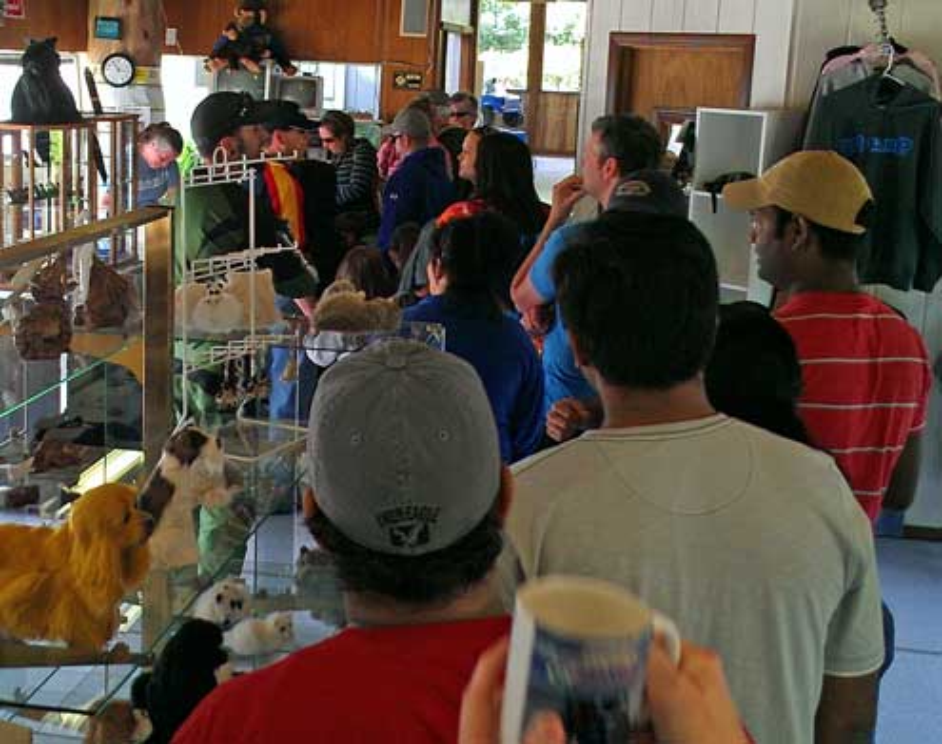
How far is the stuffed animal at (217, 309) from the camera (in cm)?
253.3
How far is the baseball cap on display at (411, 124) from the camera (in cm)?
562.1
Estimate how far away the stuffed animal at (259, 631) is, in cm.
178.3
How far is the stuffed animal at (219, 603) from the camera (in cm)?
181.2
